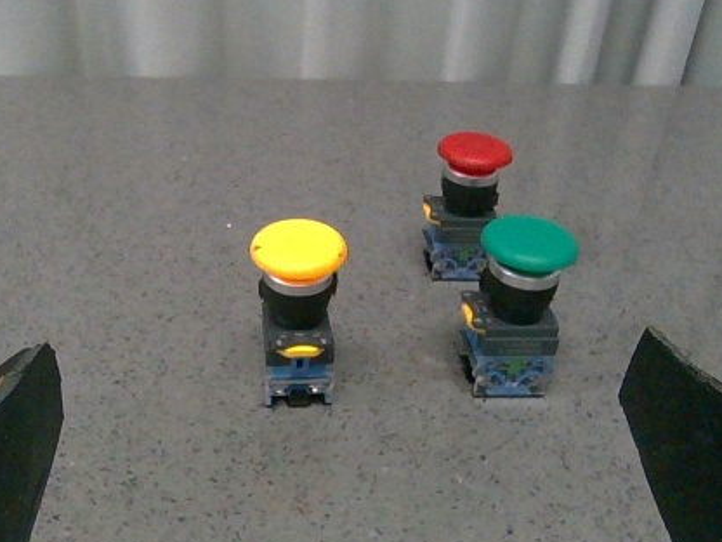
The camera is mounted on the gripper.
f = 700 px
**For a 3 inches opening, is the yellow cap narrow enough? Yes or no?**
yes

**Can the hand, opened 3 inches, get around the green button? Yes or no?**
yes

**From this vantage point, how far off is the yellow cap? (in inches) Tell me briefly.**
Estimated at 10.9 inches.

